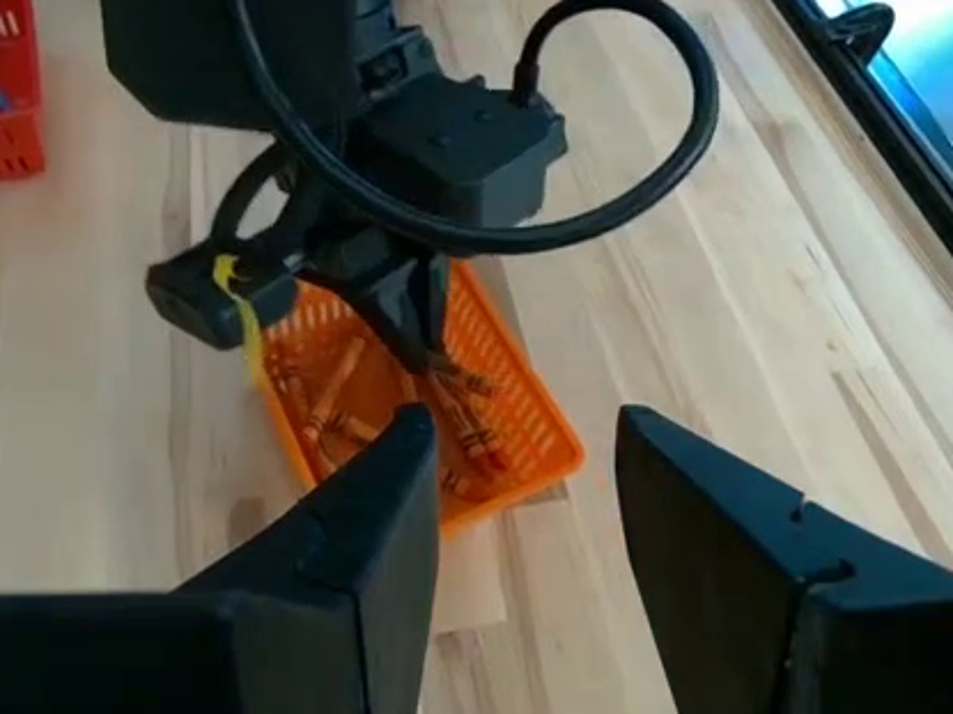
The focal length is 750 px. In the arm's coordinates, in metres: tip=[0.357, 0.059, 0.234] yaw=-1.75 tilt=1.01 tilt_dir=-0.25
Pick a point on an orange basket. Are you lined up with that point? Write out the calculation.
Orange basket: pixel (308, 336)
Where the gripper would land if it went straight down: (422, 708)
Gap right in the image ~ -0.067 m
Gap up in the image ~ 0.169 m
Image right, in the arm's axes = (cos(yaw), sin(yaw)) = (cos(-1.75), sin(-1.75)) = (-0.178, -0.984)
Image up, in the arm's axes = (-sin(yaw), cos(yaw)) = (0.984, -0.178)
Move = gap right * image right + gap up * image up = -0.067 * (-0.178, -0.984) + 0.169 * (0.984, -0.178) = (0.178, 0.036) m
Goal = tip + move = (0.357, 0.059) + (0.178, 0.036) = (0.535, 0.095) m
Distance to move = sqrt(0.178**2 + 0.036**2) = 0.182 m
Lined up (within 0.02 m)? 0.182 >= 0.02, so no
